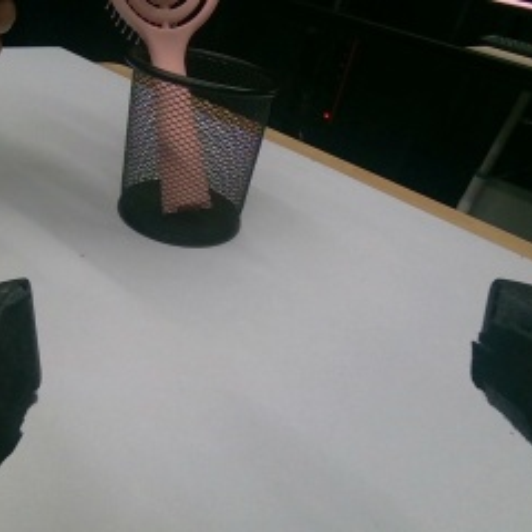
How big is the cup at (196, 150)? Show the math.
True size ≈ 12.5 cm
Endpoints: (191, 244), (202, 52)
Size in the image = √((202 − 191)² + (244 − 52)²) = 192 px
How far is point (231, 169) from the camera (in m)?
0.280
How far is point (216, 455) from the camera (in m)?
0.178
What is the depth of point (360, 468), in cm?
18.6
